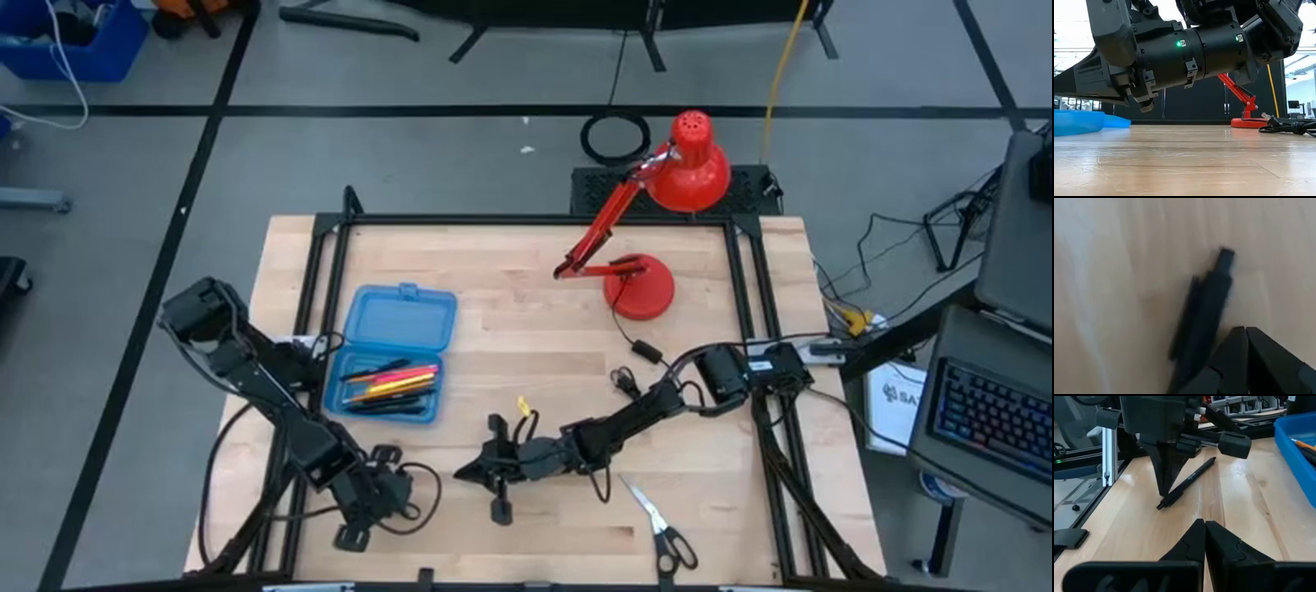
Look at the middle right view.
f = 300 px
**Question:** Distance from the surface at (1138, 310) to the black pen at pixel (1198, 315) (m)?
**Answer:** About 0.018 meters apart.

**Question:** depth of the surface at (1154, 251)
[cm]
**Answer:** Estimated at 8.8 centimeters.

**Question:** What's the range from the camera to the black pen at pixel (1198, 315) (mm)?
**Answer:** The depth is 89 millimeters.

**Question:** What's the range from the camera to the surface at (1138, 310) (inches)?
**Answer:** Roughly 3.4 inches.

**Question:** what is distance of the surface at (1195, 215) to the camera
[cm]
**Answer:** Looks like 9.3 centimeters.

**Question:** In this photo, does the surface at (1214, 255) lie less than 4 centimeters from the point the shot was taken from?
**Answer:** no

